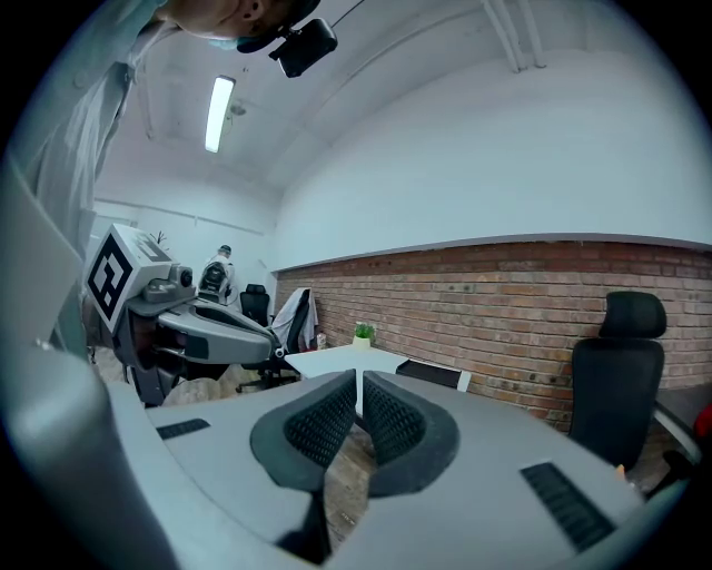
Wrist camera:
From the point at 425,321, how far is the point at 314,187? [m] Roughly is fine. roughly 2.2 m
From the point at 309,262, how far is the point at 318,236? [m] Roughly is fine. roughly 0.3 m
From the point at 352,215, how far is the point at 468,332? [m] Roughly is fine. roughly 1.3 m
What distance separates the point at 468,355 from the camera? [m] Roughly is fine. roughly 0.8 m
Can you tell me whether the point at 318,236 or the point at 425,321 is closer to the camera? the point at 425,321
